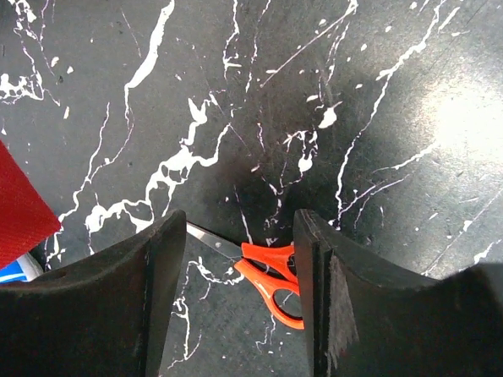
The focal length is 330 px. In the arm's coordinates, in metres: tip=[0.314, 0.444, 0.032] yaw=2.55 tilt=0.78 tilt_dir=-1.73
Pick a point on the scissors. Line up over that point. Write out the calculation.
Scissors: at (276, 258)
Going straight down, the gripper lands at: (250, 207)
Error right in the picture ≈ 0.014 m
Error up in the picture ≈ -0.023 m
Picture right, in the arm's axes = (cos(yaw), sin(yaw)) = (cos(2.55), sin(2.55)) = (-0.830, 0.558)
Picture up, in the arm's axes = (-sin(yaw), cos(yaw)) = (-0.558, -0.830)
Move = error right · picture right + error up · picture up = 0.014 · (-0.830, 0.558) + (-0.023) · (-0.558, -0.830) = (0.001, 0.027) m
Goal = tip + move = (0.314, 0.444) + (0.001, 0.027) = (0.315, 0.471) m
Distance to move = √(0.001² + 0.027²) = 0.027 m
Lined up to begin with (within 0.02 m)? 0.027 ≥ 0.02, so no
